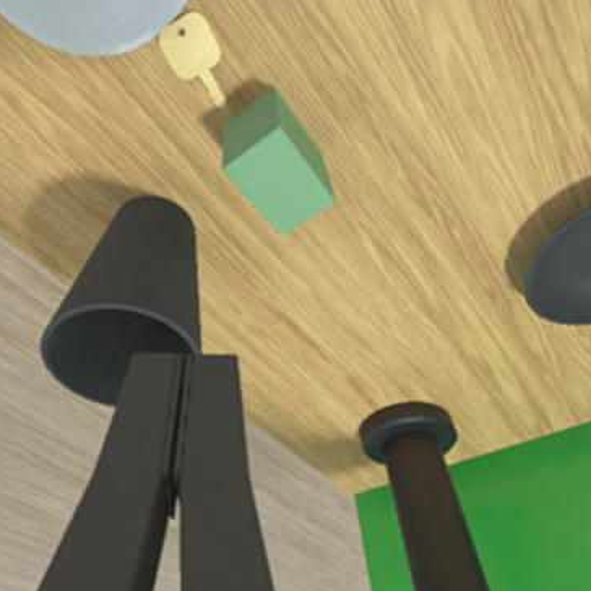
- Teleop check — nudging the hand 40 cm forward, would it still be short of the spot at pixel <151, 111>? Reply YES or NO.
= NO.
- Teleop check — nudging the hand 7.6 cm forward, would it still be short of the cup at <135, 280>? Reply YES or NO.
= YES.
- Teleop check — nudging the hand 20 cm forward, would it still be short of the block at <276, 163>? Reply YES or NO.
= NO.
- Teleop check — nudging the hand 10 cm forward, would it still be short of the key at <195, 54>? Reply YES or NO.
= YES.
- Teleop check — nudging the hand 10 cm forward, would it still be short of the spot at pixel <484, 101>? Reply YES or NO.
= YES.
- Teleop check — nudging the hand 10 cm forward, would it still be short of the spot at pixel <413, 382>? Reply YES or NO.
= YES.
